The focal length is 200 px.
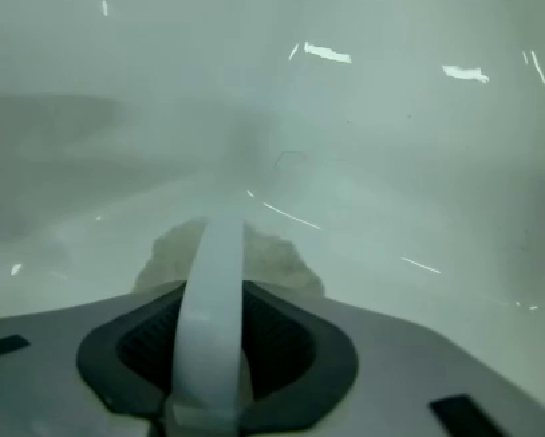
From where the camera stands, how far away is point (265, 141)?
275 mm

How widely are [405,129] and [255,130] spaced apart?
0.673ft

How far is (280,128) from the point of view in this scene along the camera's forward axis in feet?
0.91

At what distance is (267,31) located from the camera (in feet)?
0.81

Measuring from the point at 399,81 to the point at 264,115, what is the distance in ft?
0.68

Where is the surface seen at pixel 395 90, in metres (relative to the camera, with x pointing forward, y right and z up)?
(0.238, 0.182, 0.166)

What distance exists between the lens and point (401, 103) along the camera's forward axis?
0.777 ft

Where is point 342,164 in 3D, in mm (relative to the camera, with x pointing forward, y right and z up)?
(264, 94, 69)

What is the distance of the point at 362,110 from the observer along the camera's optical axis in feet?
0.84

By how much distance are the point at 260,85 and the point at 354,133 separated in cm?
15.5

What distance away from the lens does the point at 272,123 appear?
27.7 centimetres

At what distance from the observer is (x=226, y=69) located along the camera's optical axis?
0.23m

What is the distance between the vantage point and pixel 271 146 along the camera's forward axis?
27.6 cm

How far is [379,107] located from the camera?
24.7 centimetres

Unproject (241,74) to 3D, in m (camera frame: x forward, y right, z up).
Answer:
(0.249, -0.037, 0.211)

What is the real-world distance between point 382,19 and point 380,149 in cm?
23.8
